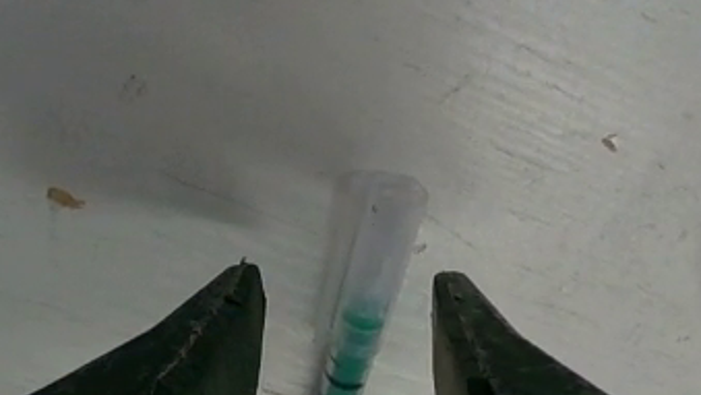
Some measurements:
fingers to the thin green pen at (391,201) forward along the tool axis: 0.019 m
